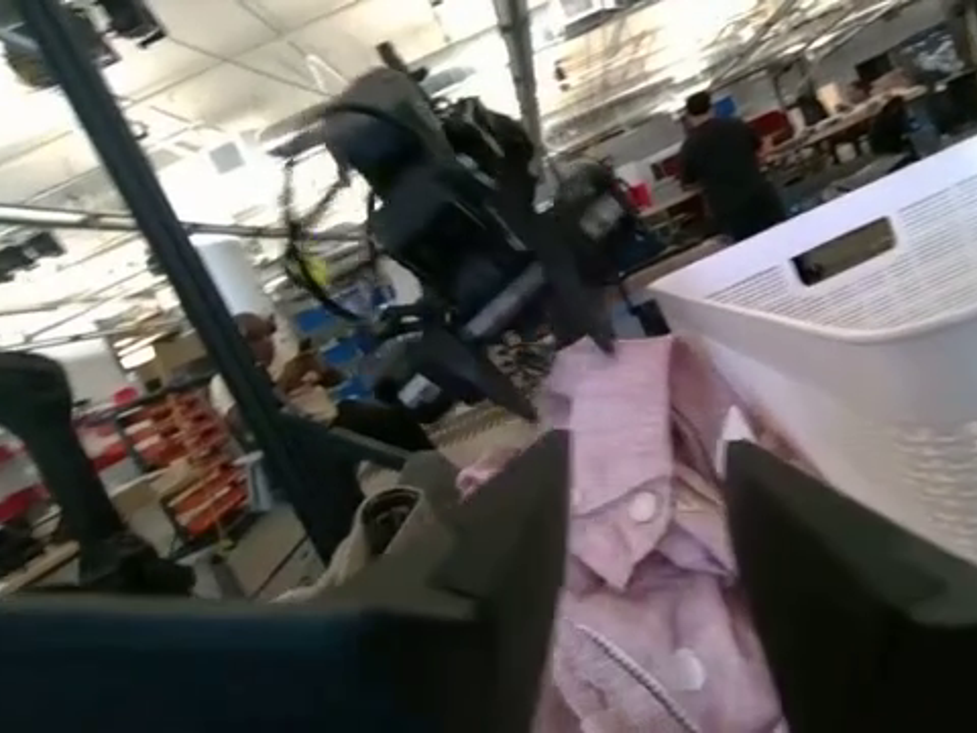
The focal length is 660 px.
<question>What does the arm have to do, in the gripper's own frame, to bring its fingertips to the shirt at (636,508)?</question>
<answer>0.011 meters right, then 0.103 meters down, then 0.153 meters forward</answer>
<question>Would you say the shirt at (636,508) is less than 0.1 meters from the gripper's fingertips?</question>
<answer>no</answer>
